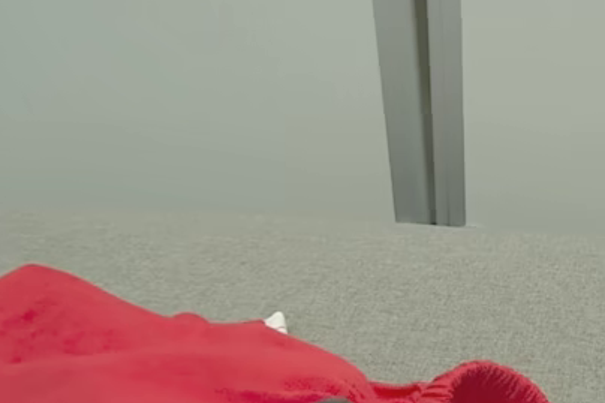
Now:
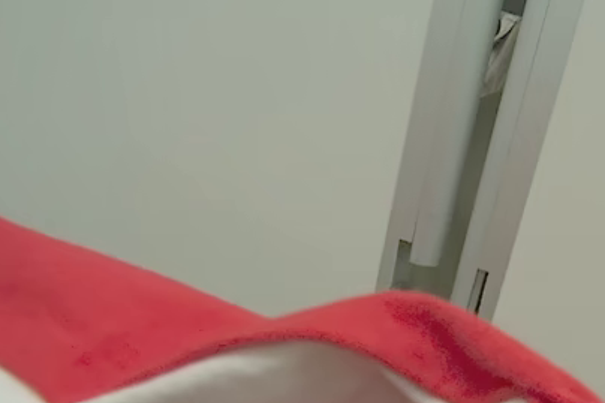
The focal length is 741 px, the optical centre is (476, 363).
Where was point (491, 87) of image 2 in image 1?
out of view
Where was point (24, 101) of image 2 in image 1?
out of view
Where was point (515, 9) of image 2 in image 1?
out of view
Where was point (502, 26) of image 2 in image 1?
out of view
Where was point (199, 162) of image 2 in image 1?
out of view
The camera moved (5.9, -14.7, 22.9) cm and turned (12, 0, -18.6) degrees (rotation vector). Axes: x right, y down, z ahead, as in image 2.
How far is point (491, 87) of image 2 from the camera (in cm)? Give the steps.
Match in image 1: out of view, so can't triangulate
Depth ≈ 44.2 cm
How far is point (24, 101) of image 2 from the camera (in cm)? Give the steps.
Match in image 1: out of view, so can't triangulate
Depth ≈ 53.8 cm
